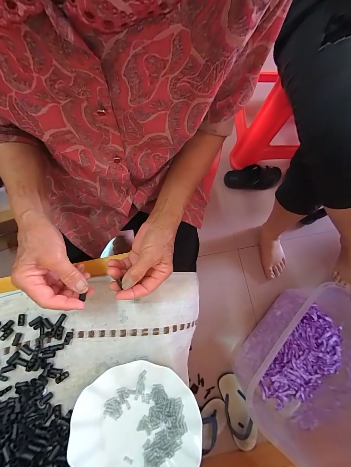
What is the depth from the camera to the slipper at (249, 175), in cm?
94.9
